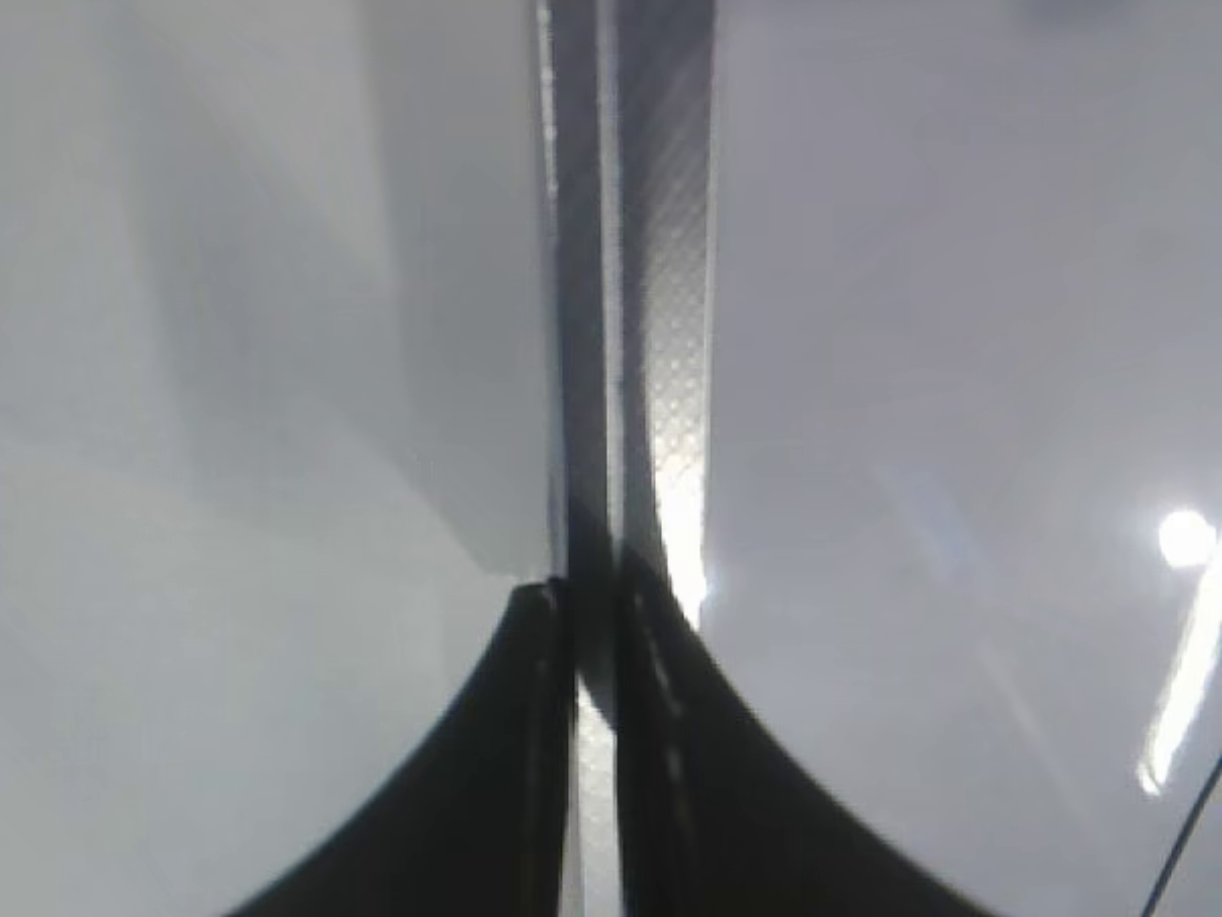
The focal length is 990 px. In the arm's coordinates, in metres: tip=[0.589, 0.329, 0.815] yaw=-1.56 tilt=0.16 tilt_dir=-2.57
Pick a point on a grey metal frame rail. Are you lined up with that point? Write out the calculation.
Grey metal frame rail: at (636, 249)
Going straight down, the gripper lands at: (586, 610)
Gap right in the image ≈ 0.005 m
Gap up in the image ≈ 0.052 m
Image right, in the arm's axes = (cos(yaw), sin(yaw)) = (cos(-1.56), sin(-1.56)) = (0.011, -1.000)
Image up, in the arm's axes = (-sin(yaw), cos(yaw)) = (1.000, 0.011)
Move = gap right × image right + gap up × image up = 0.005 × (0.011, -1.000) + 0.052 × (1.000, 0.011) = (0.052, -0.004) m
Target = tip + move = (0.589, 0.329) + (0.052, -0.004) = (0.641, 0.325) m
Distance to move = √(0.052² + (-0.004)²) = 0.052 m
Lined up (within 0.02 m)? 0.052 ≥ 0.02, so no
